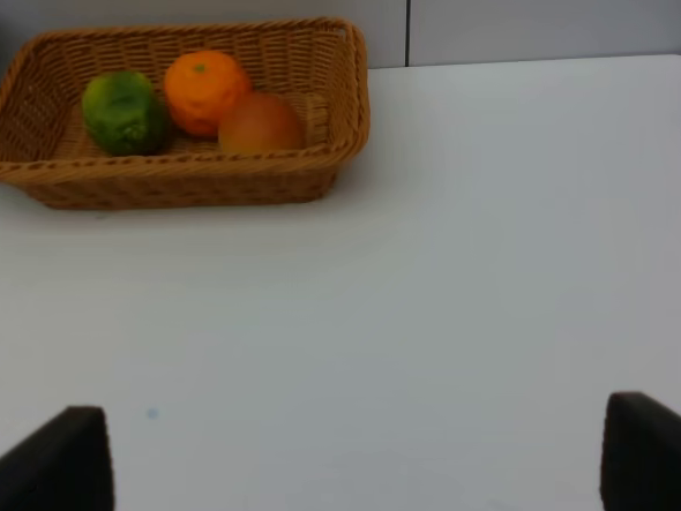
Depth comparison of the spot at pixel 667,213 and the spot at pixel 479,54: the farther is the spot at pixel 479,54.
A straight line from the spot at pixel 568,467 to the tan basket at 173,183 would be 32.3 cm long.
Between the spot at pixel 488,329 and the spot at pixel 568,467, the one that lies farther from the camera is the spot at pixel 488,329.
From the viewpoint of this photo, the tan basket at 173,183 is 50.9 cm away.
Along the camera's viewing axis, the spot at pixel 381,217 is 52.9 cm out.
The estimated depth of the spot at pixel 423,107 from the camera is 62.2 cm.
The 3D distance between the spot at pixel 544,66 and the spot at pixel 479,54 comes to 6.0 cm.
